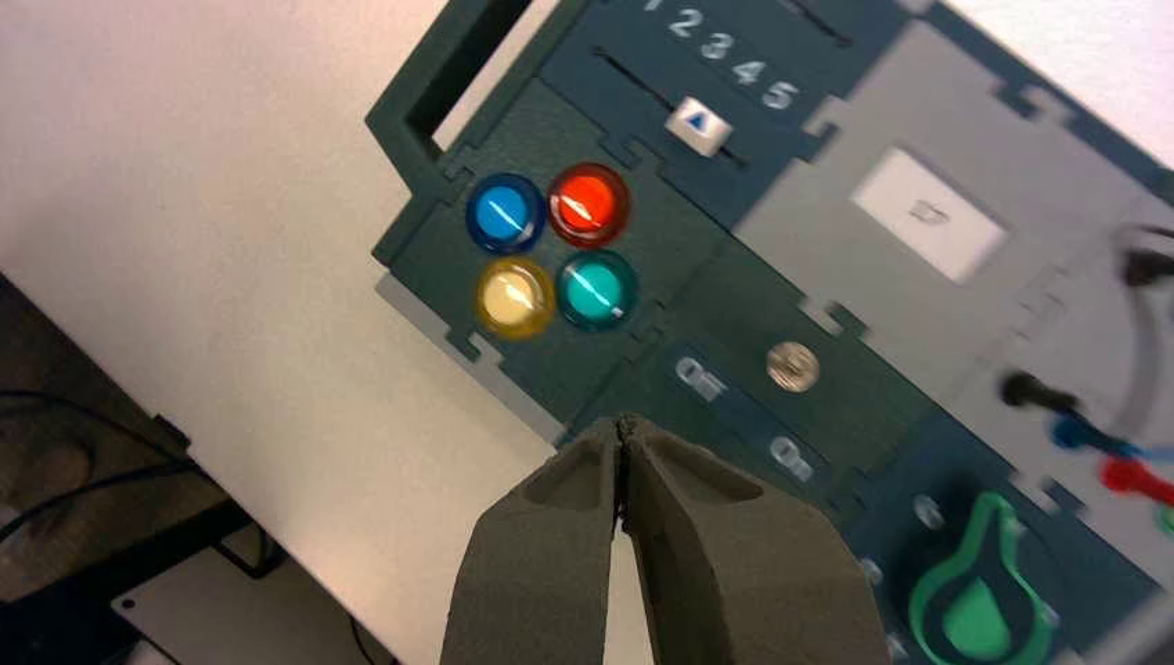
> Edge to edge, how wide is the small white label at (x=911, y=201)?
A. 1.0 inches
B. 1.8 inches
A. 1.0 inches
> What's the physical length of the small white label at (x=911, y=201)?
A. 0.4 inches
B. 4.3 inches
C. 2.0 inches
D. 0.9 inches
C. 2.0 inches
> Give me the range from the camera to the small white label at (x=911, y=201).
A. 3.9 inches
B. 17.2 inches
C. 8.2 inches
C. 8.2 inches
